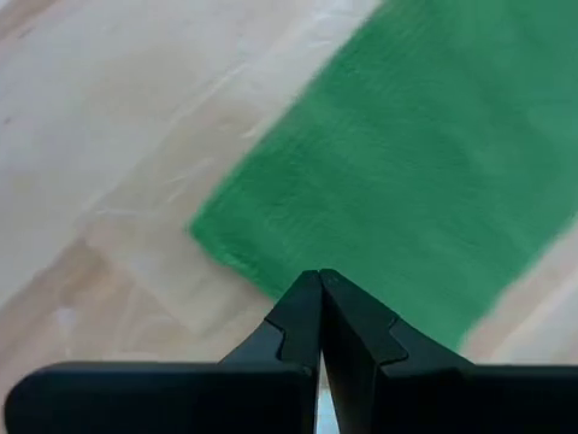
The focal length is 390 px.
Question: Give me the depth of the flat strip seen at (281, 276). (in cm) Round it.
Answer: Somewhere near 11 centimetres.

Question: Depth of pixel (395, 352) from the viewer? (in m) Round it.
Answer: Looks like 0.06 metres.

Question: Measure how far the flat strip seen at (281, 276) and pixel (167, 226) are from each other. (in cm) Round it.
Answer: Straight line: 4 centimetres.

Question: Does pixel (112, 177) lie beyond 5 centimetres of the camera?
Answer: Yes

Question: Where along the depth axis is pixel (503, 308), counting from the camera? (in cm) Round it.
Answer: It's about 14 centimetres away.

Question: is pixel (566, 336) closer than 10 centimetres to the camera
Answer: No

